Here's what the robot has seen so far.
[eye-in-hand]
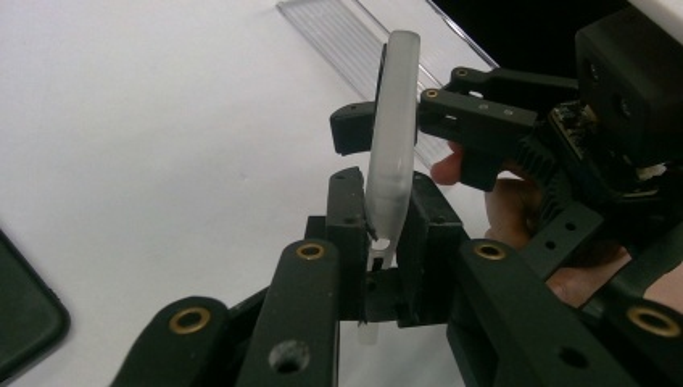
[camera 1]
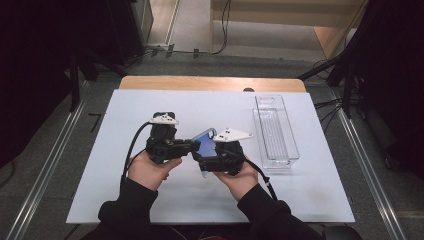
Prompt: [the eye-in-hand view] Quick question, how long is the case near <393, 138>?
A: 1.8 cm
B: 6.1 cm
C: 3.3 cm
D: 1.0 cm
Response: B

